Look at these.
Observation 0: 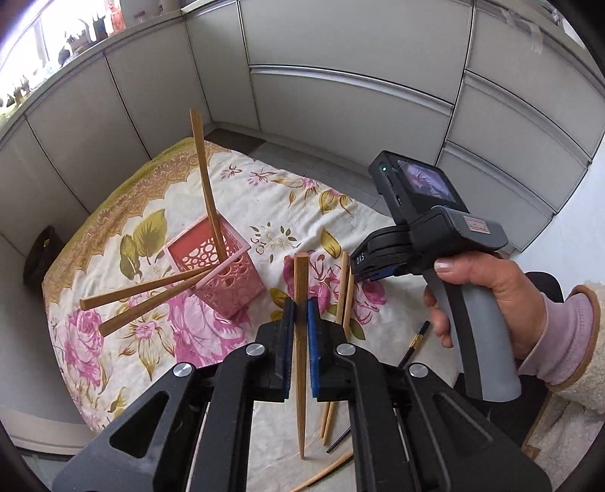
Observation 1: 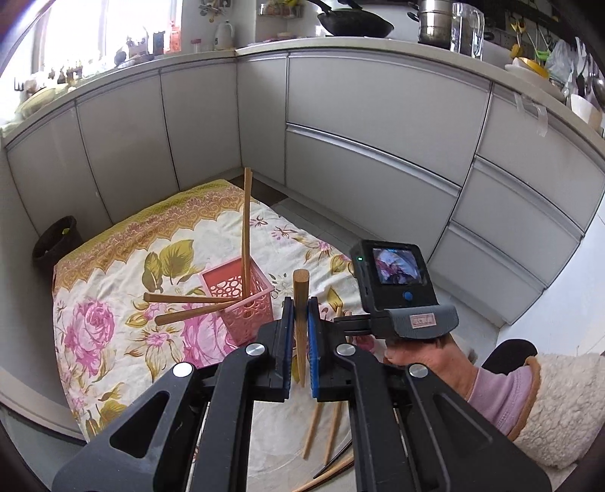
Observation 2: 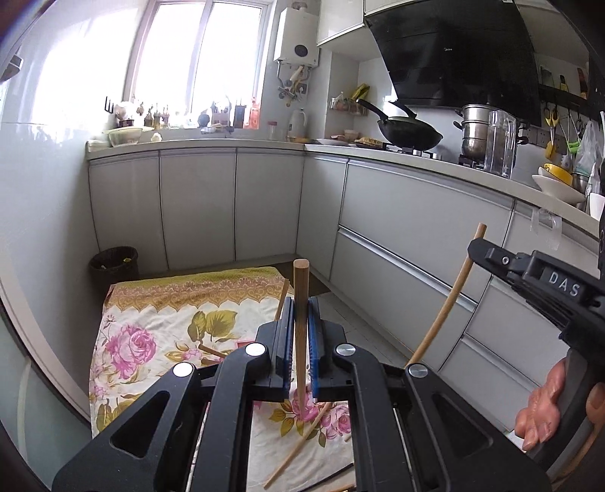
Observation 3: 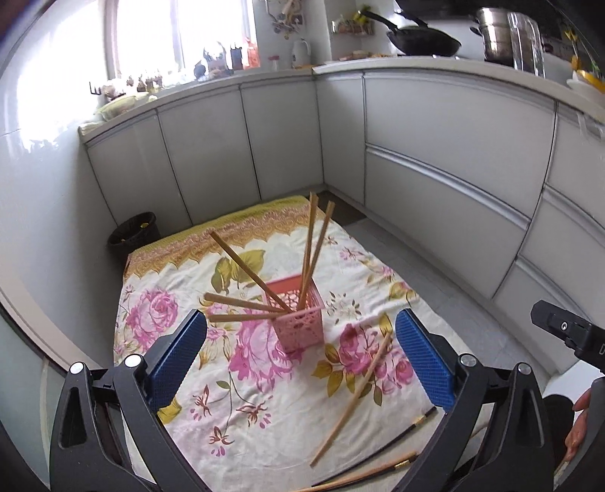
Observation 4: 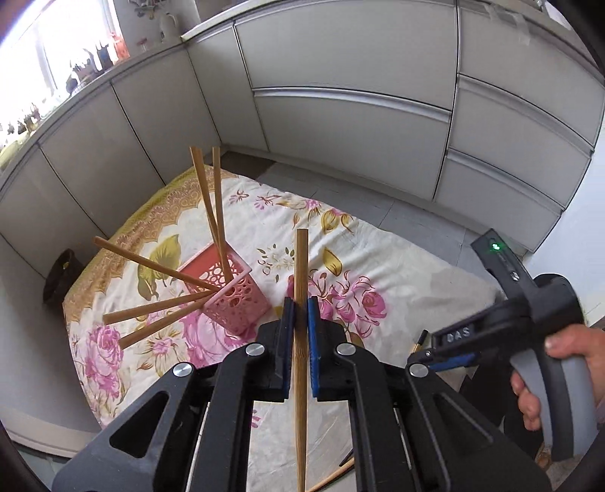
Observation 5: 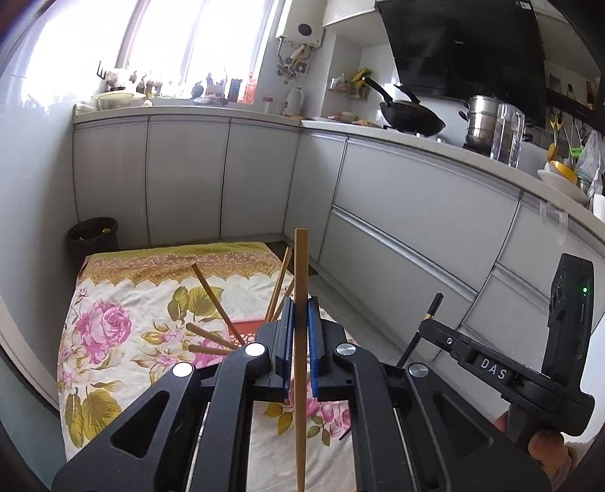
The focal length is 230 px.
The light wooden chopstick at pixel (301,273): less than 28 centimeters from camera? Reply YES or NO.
YES
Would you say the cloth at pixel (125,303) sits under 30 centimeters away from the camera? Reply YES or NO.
NO
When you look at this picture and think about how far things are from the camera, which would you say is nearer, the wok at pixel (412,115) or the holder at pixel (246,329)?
the holder
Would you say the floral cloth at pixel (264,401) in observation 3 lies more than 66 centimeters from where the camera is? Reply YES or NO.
NO
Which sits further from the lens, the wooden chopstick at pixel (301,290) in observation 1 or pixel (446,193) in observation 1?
pixel (446,193) in observation 1
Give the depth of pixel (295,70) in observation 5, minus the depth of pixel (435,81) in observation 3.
94.0 centimeters
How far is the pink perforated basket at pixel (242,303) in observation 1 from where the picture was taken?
25.9 centimeters
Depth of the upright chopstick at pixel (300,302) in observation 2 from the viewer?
12.0 centimeters
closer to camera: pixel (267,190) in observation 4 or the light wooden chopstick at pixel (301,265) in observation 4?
the light wooden chopstick at pixel (301,265) in observation 4
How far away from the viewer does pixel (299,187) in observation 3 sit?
134.8 centimeters
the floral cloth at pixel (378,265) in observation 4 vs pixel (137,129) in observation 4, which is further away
pixel (137,129) in observation 4
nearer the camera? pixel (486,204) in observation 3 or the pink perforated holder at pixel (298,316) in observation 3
the pink perforated holder at pixel (298,316) in observation 3
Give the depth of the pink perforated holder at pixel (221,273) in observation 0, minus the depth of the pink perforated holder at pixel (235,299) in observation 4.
-3.9 centimeters
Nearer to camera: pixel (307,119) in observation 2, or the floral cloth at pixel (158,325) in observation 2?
the floral cloth at pixel (158,325) in observation 2
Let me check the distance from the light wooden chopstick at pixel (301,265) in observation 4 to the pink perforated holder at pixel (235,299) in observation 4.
16.1 centimeters
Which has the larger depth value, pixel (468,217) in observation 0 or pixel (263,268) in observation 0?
pixel (263,268) in observation 0
